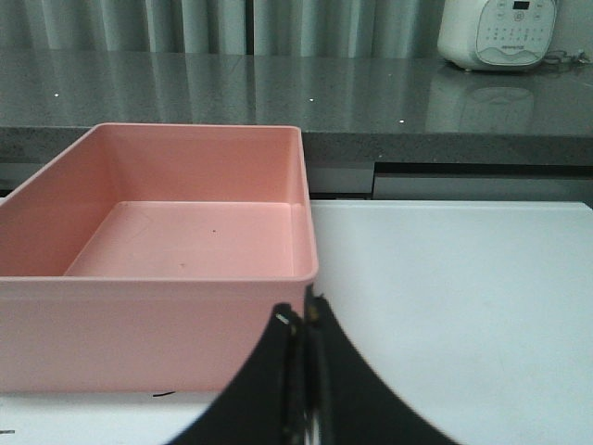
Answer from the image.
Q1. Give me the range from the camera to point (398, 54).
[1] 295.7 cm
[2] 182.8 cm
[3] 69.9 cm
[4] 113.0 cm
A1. [4]

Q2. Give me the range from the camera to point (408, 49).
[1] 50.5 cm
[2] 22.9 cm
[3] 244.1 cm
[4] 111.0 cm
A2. [4]

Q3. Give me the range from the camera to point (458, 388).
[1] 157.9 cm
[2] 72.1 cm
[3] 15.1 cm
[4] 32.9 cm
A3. [4]

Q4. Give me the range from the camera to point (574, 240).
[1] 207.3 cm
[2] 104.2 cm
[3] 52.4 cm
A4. [3]

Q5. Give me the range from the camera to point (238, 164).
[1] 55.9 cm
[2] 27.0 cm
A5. [1]

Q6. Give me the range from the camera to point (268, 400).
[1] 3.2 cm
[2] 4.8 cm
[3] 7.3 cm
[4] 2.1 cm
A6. [3]

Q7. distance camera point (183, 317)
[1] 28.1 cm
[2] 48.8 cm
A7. [1]

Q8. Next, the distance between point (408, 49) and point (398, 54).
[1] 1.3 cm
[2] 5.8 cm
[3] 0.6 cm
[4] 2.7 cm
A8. [4]

